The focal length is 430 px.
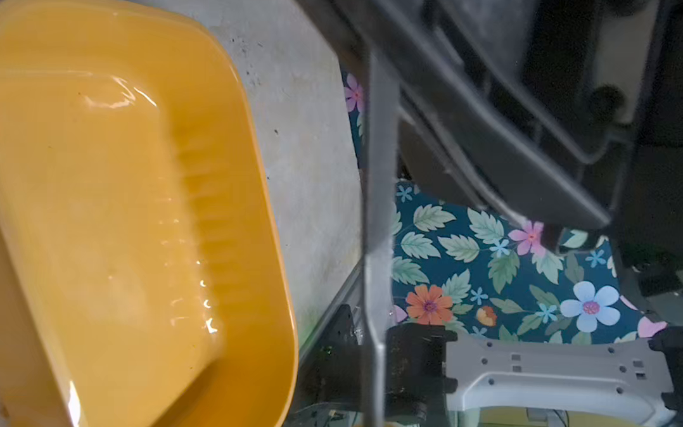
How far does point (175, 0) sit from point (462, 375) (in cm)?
37.7

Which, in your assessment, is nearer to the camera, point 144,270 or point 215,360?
point 144,270

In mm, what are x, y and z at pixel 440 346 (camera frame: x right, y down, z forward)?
(97, 122, 406)

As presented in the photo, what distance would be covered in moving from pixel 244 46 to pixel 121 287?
243 mm

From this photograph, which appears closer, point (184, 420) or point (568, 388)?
point (184, 420)

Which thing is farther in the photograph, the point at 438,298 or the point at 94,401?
the point at 438,298

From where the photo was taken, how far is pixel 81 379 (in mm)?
233

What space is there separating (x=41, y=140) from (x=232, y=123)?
0.100 m

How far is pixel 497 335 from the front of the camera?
0.733 metres

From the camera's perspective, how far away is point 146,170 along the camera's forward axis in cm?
28.7

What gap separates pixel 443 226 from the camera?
708 millimetres

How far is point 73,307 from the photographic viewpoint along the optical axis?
23.3 centimetres

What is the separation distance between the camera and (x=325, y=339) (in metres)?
0.501

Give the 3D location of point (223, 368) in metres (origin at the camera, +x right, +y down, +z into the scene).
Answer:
(-0.087, 0.108, 0.322)

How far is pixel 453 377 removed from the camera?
0.386 m

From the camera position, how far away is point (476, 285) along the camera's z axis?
28.27 inches

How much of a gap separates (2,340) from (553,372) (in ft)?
1.250
